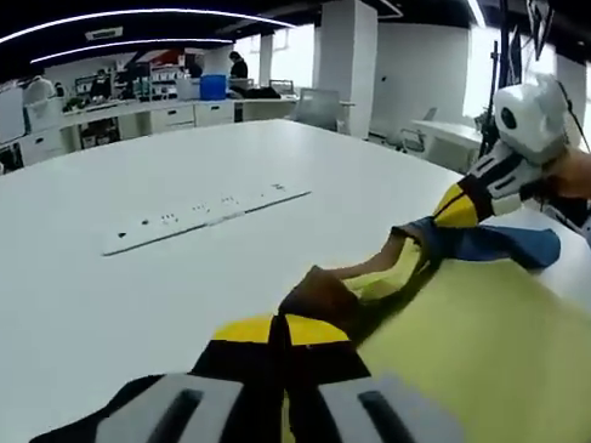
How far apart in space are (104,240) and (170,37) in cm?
698.0

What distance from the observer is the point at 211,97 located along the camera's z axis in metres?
2.199

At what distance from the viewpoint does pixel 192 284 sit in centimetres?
19.9

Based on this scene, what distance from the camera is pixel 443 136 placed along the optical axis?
173.8 cm

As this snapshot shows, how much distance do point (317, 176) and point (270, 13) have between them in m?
5.763

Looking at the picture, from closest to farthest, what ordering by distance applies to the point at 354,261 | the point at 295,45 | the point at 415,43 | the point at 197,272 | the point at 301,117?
the point at 197,272, the point at 354,261, the point at 301,117, the point at 415,43, the point at 295,45

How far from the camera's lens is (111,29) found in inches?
130.72

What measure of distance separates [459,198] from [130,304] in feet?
1.047

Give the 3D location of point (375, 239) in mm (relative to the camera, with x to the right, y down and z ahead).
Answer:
(91, 21, 283)

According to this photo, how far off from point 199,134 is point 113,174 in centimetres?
36.4

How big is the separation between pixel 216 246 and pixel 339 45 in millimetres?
4665

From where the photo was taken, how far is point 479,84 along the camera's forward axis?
3.137m

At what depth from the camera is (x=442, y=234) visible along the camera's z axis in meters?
0.240

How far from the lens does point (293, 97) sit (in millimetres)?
2894

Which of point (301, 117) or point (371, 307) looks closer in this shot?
point (371, 307)

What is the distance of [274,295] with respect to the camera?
0.200 m

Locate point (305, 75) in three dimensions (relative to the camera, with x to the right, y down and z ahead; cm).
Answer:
(25.7, -311.7, 488.7)

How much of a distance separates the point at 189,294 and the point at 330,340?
0.138m

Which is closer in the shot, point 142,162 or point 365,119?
point 142,162

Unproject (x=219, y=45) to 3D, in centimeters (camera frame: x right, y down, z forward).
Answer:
(-205.2, -488.9, 567.7)

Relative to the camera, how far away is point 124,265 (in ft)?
0.666

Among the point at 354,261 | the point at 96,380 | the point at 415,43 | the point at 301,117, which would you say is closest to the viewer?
the point at 96,380

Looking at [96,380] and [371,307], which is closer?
[96,380]
